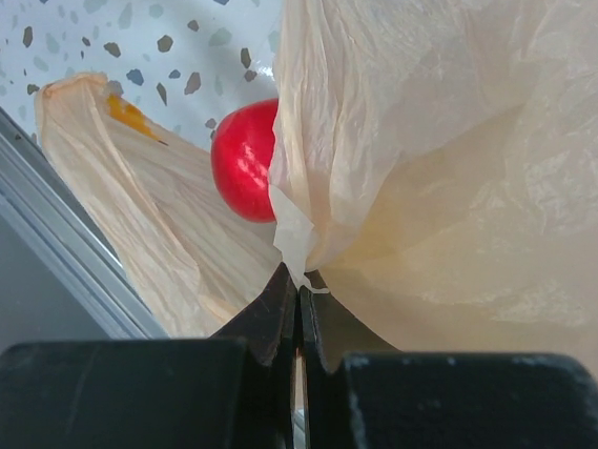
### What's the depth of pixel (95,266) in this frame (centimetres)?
43 cm

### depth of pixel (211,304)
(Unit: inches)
7 in

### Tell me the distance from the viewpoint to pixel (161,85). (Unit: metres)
0.34 m

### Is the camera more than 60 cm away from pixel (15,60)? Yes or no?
No

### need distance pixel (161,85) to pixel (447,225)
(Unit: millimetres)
248 mm

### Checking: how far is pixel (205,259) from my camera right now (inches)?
8 in

